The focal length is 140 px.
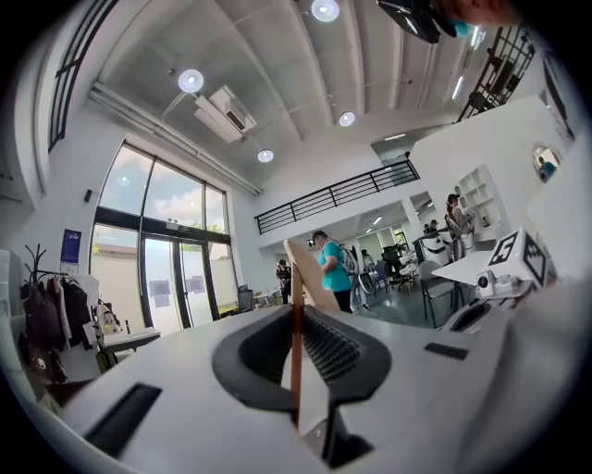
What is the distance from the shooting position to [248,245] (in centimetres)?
486.6

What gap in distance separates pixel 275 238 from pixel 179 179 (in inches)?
146.82

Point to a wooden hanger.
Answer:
(308, 277)

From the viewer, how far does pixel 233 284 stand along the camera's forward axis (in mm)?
4020

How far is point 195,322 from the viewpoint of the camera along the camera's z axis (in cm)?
250.6

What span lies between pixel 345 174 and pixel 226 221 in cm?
464.1

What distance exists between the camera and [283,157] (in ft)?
18.734

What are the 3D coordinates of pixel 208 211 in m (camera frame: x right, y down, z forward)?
(-2.733, -0.789, 4.029)

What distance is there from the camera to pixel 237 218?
15.595ft

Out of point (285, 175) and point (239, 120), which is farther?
point (285, 175)

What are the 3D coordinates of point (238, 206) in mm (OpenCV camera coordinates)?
(-2096, -1098, 4969)

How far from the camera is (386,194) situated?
4059mm

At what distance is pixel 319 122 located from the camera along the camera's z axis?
4755 mm

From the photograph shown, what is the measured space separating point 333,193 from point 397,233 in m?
5.894

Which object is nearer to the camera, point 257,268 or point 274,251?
point 257,268

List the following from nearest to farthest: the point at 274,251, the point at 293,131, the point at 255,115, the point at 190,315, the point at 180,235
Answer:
1. the point at 190,315
2. the point at 180,235
3. the point at 255,115
4. the point at 293,131
5. the point at 274,251

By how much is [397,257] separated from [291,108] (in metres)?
5.794

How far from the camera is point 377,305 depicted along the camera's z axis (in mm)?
2596
